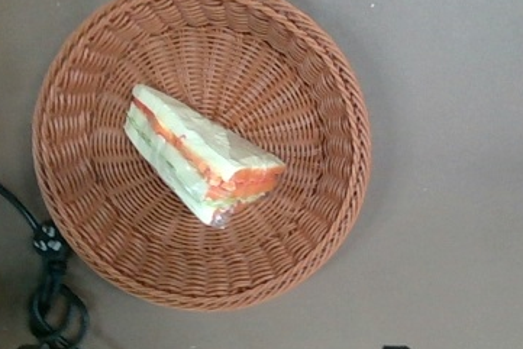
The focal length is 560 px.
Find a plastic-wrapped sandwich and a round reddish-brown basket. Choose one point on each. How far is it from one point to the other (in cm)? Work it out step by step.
Plastic-wrapped sandwich: at (215, 168), depth: about 42.0 cm
Round reddish-brown basket: at (223, 45), depth: about 50.5 cm
Offset in the image plane: about 11.2 cm
Depth offset = 50.5 - 42.0 = 8.5 cm
Distance = sqrt(offset in the image plane^2 + depth offset^2) = sqrt(11.2^2 + 8.5^2) = 14.1 cm
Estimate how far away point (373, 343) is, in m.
0.59
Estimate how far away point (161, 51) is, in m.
0.51
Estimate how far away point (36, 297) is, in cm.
56.3
